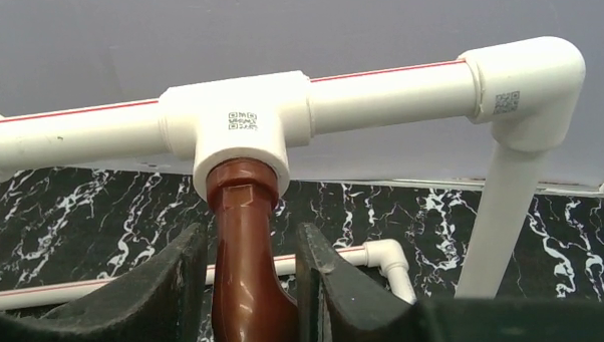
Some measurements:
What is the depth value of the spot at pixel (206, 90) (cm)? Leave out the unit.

18.4

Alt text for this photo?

A gripper reaches around a glossy reddish-brown fitting attached to white pipes.

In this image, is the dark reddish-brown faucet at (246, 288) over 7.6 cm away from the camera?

yes

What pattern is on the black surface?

Marbled

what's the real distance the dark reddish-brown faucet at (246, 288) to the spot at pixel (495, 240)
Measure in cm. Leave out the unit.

18.6

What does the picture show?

White pipes with a tee, elbows and a reddish-brown fitting stand in front of a pale wall and a black surface with white veins, with dark gripper fingers at the bottom.

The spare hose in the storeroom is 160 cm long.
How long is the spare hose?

160 cm

